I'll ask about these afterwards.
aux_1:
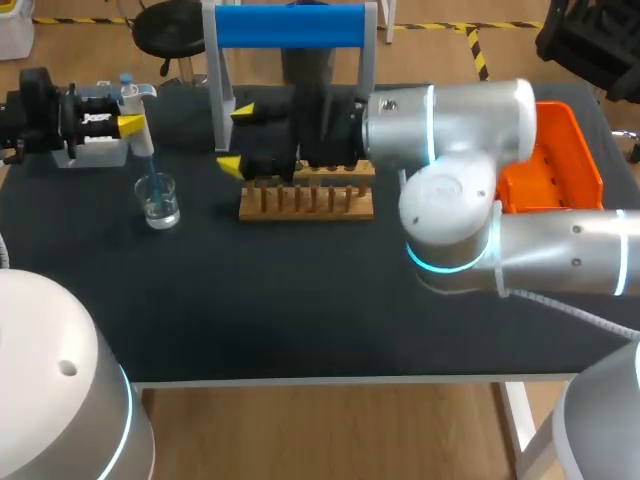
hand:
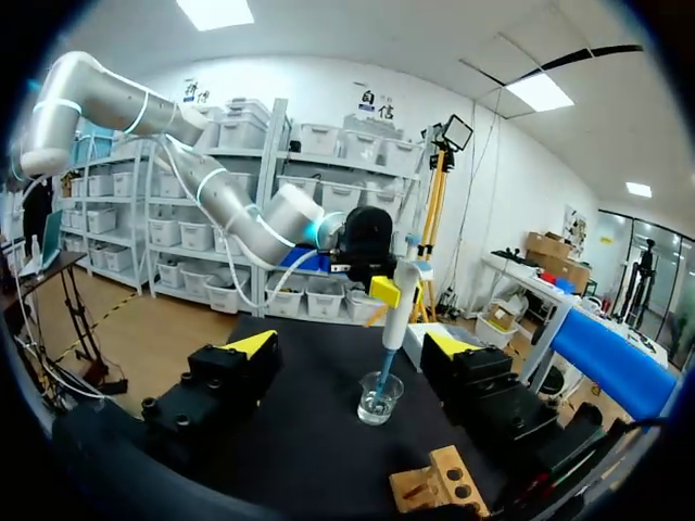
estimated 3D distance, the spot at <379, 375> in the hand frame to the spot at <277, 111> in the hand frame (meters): 1.75
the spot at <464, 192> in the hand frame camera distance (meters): 2.30
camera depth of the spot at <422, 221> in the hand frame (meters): 1.70
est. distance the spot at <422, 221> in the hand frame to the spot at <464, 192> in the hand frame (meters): 1.03
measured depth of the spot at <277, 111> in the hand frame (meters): 1.40
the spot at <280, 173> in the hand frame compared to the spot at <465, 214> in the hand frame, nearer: spot at <280, 173> in the hand frame
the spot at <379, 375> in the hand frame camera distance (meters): 0.34
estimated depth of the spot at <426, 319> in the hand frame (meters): 1.64
